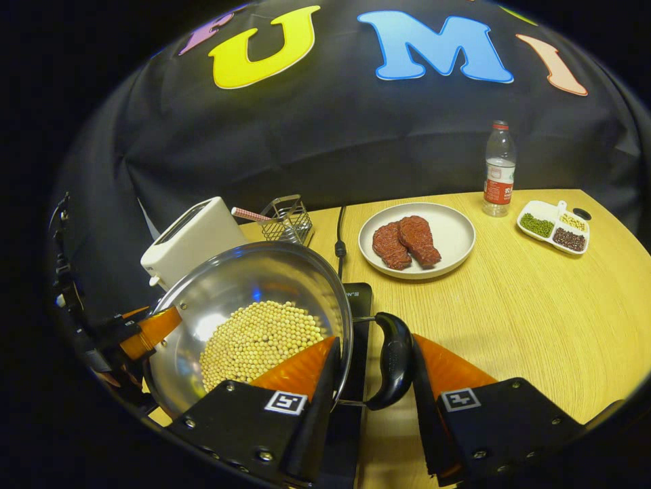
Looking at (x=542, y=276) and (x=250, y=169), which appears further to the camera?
(x=250, y=169)

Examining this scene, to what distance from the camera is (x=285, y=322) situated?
0.702 ft

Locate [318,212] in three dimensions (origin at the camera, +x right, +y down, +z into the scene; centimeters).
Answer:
(-2.0, -9.6, 57.3)

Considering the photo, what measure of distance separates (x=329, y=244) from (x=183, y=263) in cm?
28.5

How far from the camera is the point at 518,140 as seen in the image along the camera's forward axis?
315mm

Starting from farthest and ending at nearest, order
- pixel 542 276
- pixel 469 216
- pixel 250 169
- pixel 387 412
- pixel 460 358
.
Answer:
pixel 250 169, pixel 469 216, pixel 542 276, pixel 387 412, pixel 460 358

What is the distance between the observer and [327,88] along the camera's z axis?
372 millimetres

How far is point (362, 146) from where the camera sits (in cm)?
45.6

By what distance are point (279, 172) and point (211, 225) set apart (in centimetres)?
25.2

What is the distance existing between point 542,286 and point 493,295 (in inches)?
3.54

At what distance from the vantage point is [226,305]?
25.6 centimetres

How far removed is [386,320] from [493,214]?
0.398 metres

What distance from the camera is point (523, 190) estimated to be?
38.7 centimetres

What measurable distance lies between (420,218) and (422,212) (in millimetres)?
43

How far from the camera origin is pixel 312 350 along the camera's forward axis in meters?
0.120

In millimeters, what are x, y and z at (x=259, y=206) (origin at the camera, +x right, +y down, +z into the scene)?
(-200, -127, 621)

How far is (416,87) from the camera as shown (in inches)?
12.94

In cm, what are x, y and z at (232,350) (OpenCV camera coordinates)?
(-11.1, 12.9, 20.0)

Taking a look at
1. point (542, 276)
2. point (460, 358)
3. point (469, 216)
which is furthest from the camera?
point (469, 216)

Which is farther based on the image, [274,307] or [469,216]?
[469,216]

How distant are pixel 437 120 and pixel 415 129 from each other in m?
0.059

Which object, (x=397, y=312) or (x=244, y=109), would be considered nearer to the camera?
(x=397, y=312)

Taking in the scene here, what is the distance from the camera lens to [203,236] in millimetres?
363
